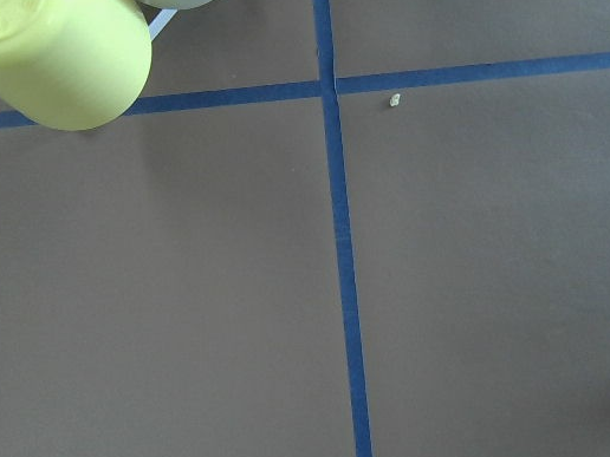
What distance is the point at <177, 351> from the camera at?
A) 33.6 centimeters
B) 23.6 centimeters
A) 33.6 centimeters
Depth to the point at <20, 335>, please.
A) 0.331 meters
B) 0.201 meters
A) 0.331 meters
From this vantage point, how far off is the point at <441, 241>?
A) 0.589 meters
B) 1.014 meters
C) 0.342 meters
C) 0.342 meters
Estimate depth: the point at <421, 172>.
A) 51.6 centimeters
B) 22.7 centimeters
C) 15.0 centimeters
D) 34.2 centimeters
D) 34.2 centimeters
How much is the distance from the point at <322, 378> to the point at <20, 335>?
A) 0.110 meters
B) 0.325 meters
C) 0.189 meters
C) 0.189 meters
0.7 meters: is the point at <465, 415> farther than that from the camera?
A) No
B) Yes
A) No
